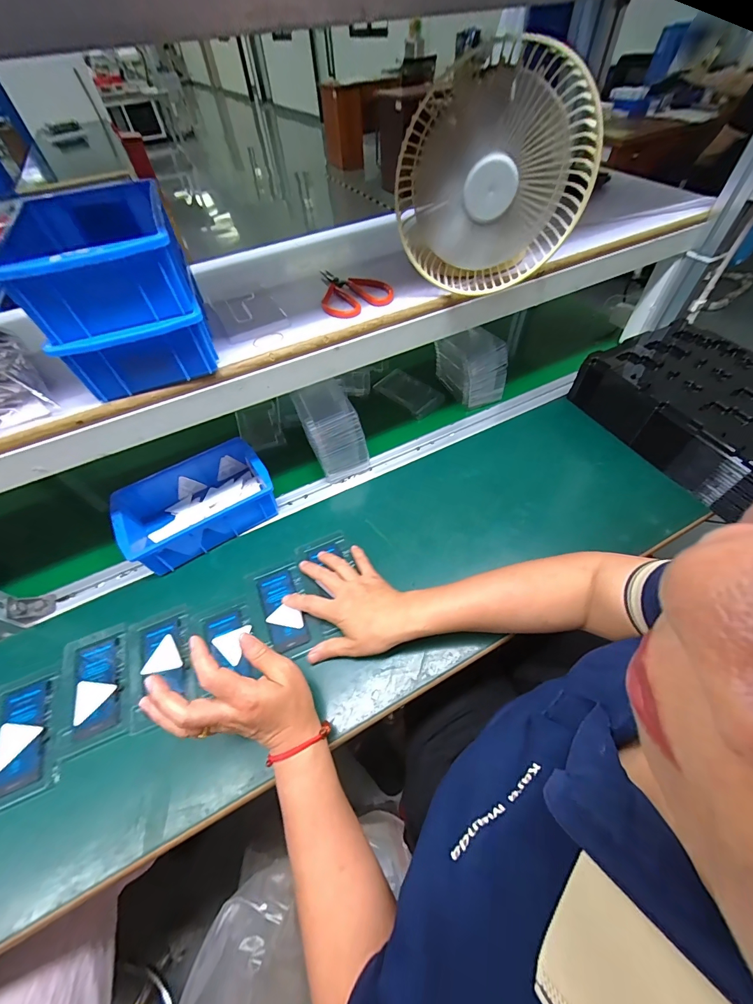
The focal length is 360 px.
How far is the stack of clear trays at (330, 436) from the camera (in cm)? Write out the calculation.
Opposite edges: (315, 384), (352, 476)
True span: about 15.5 cm
Apparent span = sqrt((352 - 315)^2 + (476 - 384)^2) = 99 px
Distance = focal length * true span / apparent span = 360 * 15.5 / 99 = 56.4 cm
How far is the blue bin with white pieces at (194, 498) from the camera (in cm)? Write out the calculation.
Opposite edges: (116, 544), (266, 469)
True span: about 24.6 cm
Apparent span = sqrt((266 - 116)^2 + (544 - 469)^2) = 168 px
Distance = focal length * true span / apparent span = 360 * 24.6 / 168 = 52.7 cm
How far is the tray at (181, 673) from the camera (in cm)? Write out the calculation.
Opposite edges: (181, 613), (181, 694)
True span: about 9.7 cm
Apparent span = 694 - 613 = 81 px
Distance = focal length * true span / apparent span = 360 * 9.7 / 81 = 43.1 cm
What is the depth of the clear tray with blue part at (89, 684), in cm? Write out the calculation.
Opposite edges: (124, 625), (62, 759)
True span: about 17.1 cm
Apparent span = sqrt((124 - 62)^2 + (759 - 625)^2) = 148 px
Distance = focal length * true span / apparent span = 360 * 17.1 / 148 = 41.6 cm
